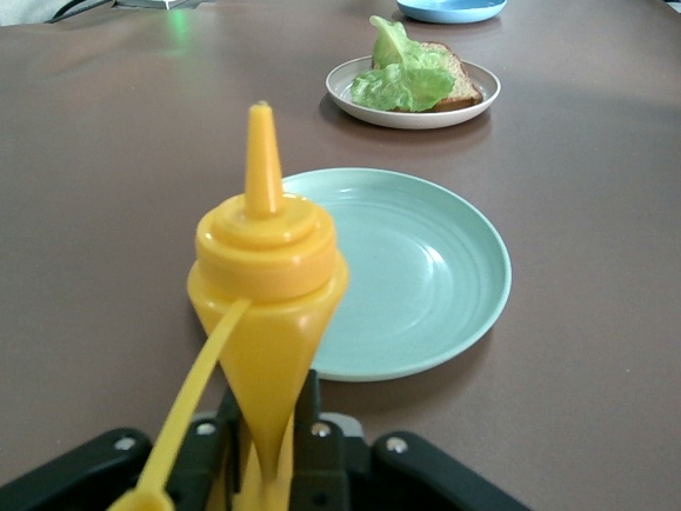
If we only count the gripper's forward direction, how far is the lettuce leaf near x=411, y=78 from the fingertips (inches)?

14.0in

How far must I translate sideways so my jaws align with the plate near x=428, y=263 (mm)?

96mm to the right

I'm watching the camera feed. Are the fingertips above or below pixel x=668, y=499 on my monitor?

above

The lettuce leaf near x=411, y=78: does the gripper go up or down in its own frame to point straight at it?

up

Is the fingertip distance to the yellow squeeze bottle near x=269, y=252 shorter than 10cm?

yes

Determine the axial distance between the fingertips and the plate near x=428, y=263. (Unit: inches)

6.0in

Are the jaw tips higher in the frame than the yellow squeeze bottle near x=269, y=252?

no

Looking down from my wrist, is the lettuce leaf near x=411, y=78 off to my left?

no

